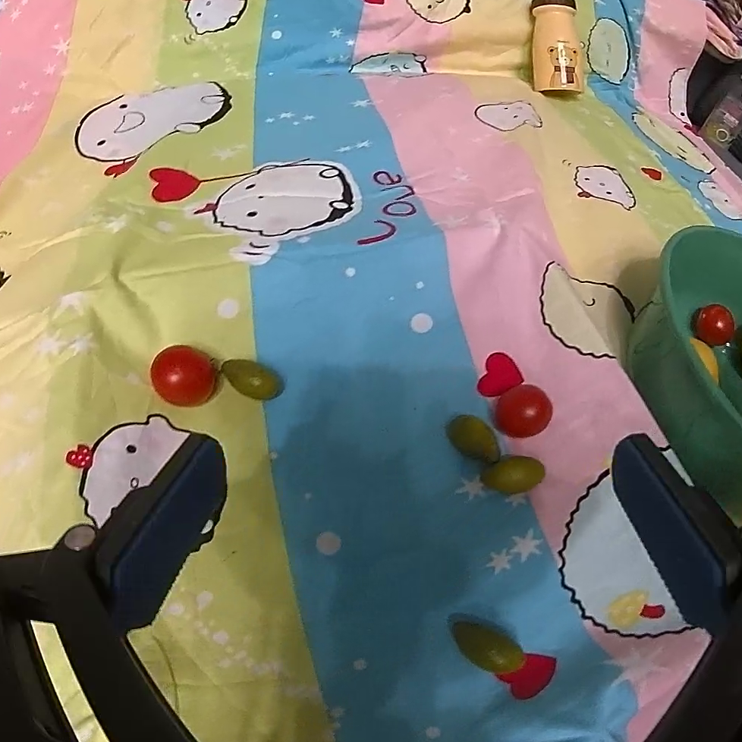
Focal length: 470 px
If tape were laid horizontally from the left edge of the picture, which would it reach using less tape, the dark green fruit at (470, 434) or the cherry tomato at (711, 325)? the dark green fruit
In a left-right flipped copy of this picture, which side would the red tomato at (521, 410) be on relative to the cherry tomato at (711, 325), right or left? right
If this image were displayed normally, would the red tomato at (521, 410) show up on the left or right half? right
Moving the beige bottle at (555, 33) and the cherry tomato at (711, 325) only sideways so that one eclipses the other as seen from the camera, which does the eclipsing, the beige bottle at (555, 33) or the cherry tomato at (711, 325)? the cherry tomato
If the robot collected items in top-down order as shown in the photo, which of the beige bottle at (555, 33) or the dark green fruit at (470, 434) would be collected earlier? the beige bottle
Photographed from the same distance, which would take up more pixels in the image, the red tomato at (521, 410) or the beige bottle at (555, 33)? the beige bottle
